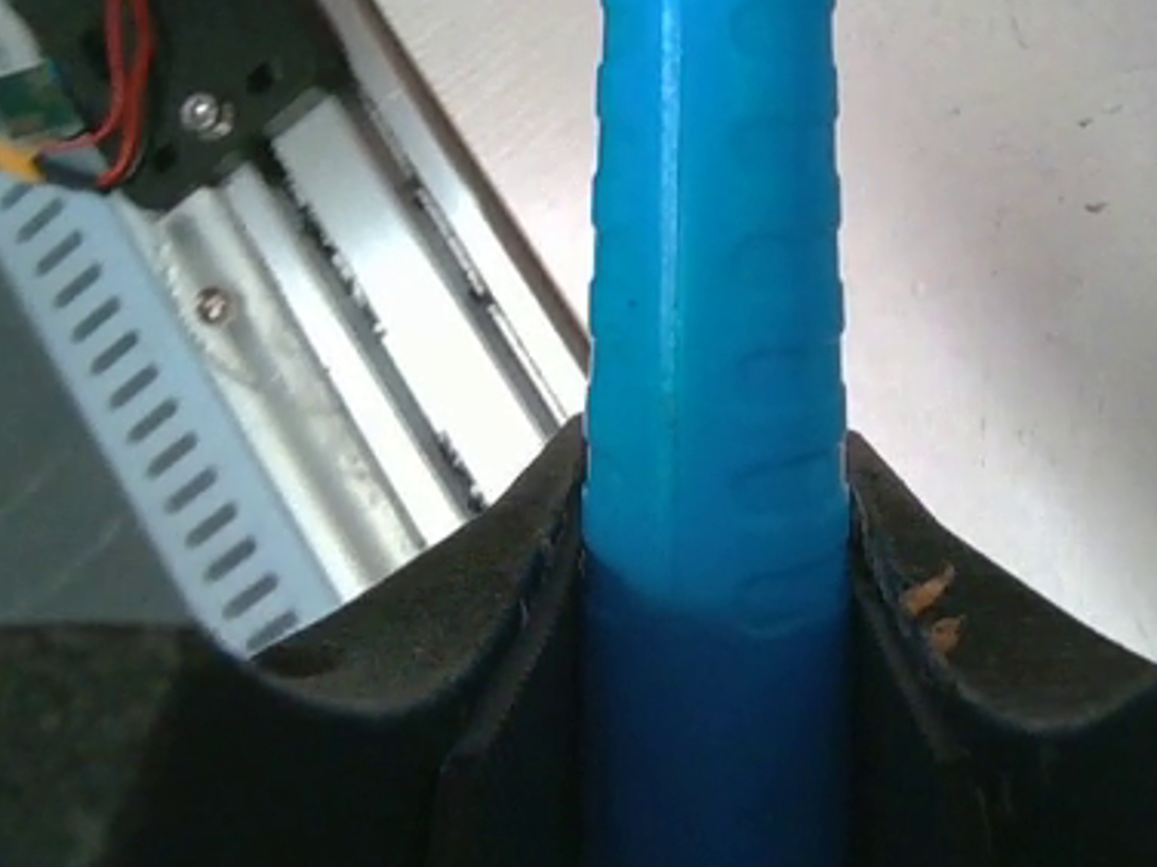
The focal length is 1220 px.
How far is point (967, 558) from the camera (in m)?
0.100
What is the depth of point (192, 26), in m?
0.314
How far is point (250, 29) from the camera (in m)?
0.310
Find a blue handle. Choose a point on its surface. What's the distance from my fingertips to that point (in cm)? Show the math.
Where the fingertips would meet: at (722, 450), depth ≈ 14.9 cm
Blue handle: at (715, 508), depth ≈ 10.3 cm
Ahead = object depth - fingertip depth = 10.3 - 14.9 = -4.6 cm
Right of the fingertips ≈ 0.0 cm
Down from the fingertips ≈ 0.0 cm
Straight-line distance = √(ahead² + right² + down²) = √((-4.6)² + 0.0² + 0.0²) = 4.6 cm
